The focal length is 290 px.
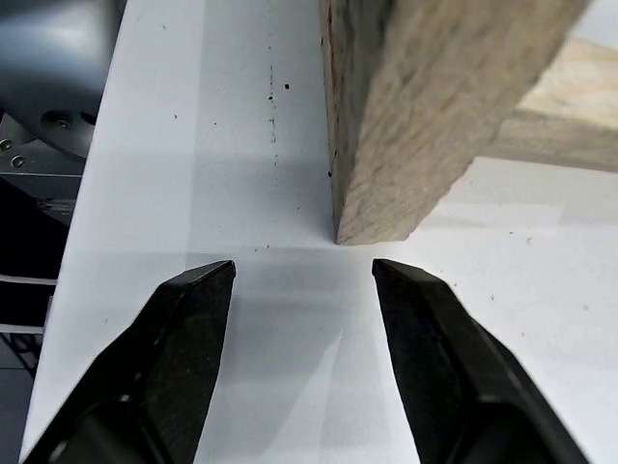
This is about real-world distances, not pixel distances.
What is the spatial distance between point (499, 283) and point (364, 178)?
0.087 m

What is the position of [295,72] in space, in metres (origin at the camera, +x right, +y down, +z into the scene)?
(-0.004, -0.083, 0.138)

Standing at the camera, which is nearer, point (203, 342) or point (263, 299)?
point (203, 342)

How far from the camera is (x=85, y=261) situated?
0.356 feet

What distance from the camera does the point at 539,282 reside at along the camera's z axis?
4.80 inches

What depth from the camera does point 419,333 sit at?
0.067 meters

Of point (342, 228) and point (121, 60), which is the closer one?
point (342, 228)

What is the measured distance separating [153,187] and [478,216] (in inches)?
5.37

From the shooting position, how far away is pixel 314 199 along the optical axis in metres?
0.121

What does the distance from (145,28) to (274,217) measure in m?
0.119

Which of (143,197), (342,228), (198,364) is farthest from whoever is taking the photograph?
(143,197)

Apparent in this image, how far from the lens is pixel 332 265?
114mm

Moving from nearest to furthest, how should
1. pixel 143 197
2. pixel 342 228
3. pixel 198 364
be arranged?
pixel 198 364, pixel 342 228, pixel 143 197

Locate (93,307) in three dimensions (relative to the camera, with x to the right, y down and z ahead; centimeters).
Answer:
(-7.4, 2.0, 10.4)

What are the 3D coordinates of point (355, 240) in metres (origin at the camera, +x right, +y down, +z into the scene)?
(0.019, -0.004, 0.111)

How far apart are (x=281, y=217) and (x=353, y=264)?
0.113 ft

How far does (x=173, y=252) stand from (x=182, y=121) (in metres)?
0.060

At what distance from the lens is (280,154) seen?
126 millimetres

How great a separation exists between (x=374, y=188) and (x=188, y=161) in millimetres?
84

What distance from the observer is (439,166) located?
7.0 cm

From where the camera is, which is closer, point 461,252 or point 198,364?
point 198,364

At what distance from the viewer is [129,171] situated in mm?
121

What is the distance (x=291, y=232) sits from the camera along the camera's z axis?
116 mm
